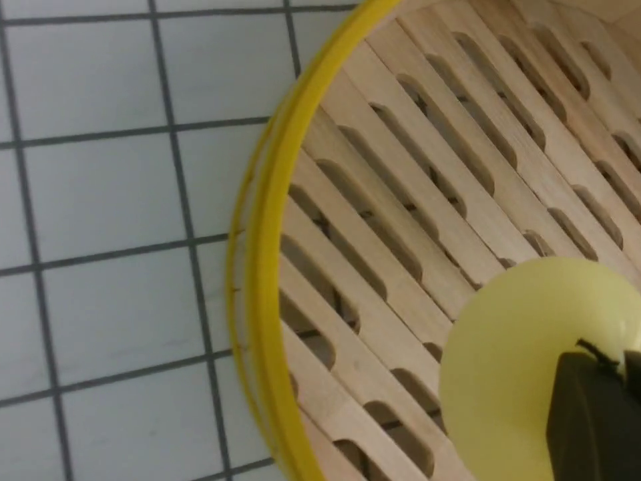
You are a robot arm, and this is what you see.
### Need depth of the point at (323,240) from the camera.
From where the picture was taken, the point at (323,240) is about 19.4cm away.

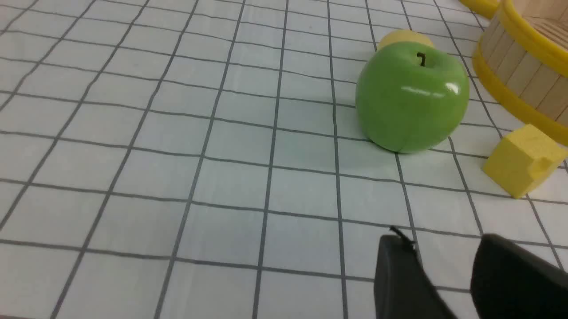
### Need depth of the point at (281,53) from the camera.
From where the picture was taken, the point at (281,53) is about 38.7cm away.

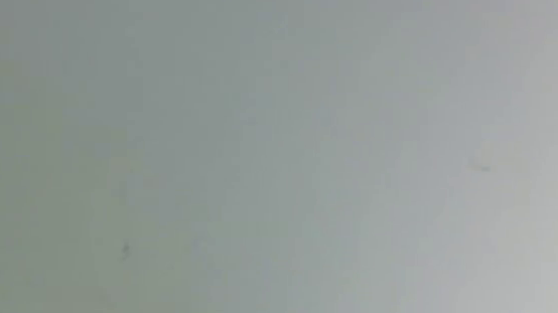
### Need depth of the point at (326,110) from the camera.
From where the picture was taken, the point at (326,110) is about 76.3cm away.

